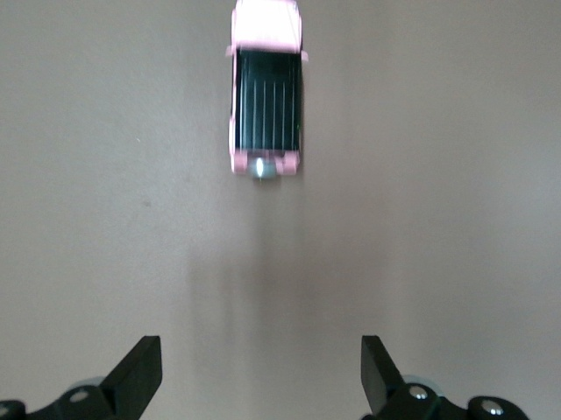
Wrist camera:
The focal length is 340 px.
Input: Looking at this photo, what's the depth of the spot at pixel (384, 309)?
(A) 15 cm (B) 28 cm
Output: (B) 28 cm
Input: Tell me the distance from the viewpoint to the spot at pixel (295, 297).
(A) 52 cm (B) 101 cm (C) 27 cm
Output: (C) 27 cm
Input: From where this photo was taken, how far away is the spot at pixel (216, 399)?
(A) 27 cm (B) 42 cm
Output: (A) 27 cm
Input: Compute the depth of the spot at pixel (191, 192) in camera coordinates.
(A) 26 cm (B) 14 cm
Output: (A) 26 cm
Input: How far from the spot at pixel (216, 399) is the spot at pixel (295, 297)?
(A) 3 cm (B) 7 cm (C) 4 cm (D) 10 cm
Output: (D) 10 cm
